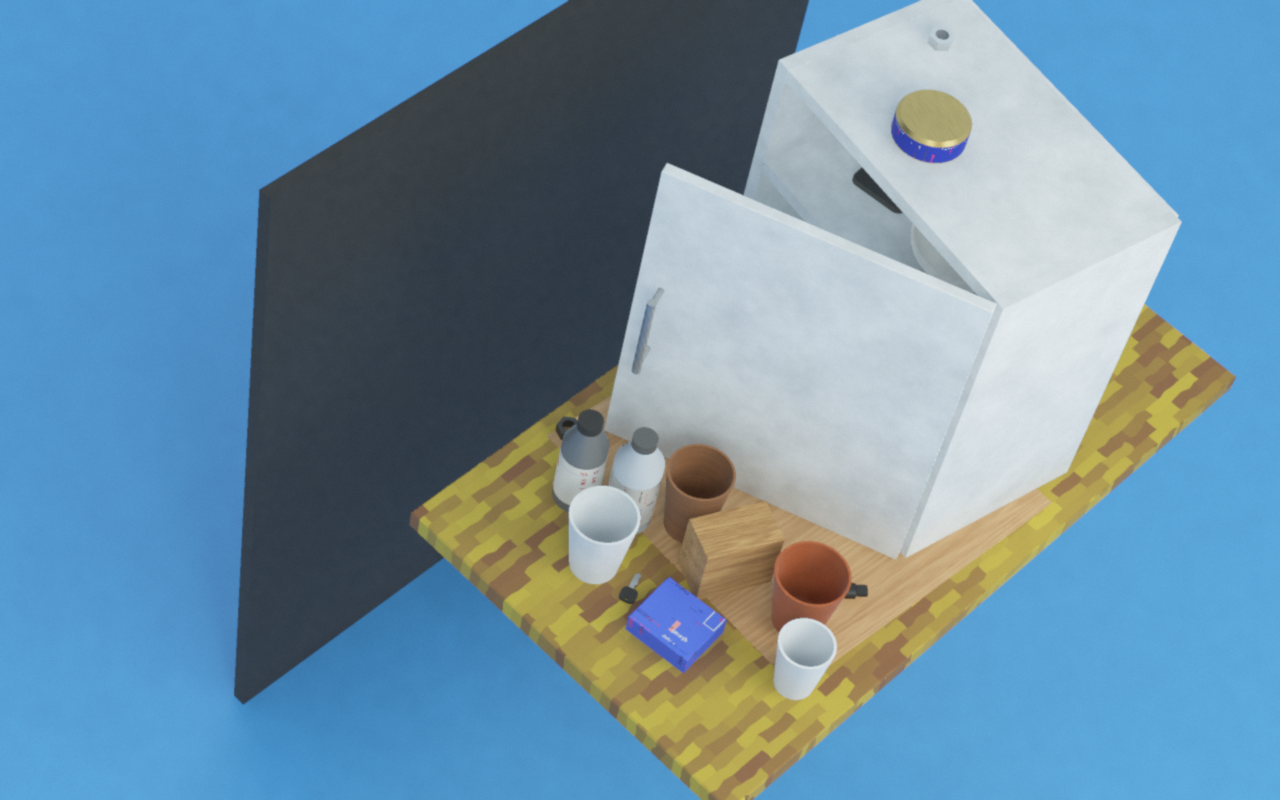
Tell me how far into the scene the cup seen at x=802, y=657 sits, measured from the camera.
About 3.14 metres.
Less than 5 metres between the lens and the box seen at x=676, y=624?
Yes.
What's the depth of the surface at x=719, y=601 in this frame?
About 3.19 metres.
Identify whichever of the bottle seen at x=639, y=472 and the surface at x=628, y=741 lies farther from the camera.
The surface at x=628, y=741.
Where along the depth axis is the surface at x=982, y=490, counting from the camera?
About 3.26 metres.
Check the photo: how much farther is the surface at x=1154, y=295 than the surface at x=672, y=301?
About 1.51 metres.
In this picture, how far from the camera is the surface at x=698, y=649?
About 3.12 metres.
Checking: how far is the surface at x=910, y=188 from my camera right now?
About 2.98 metres.
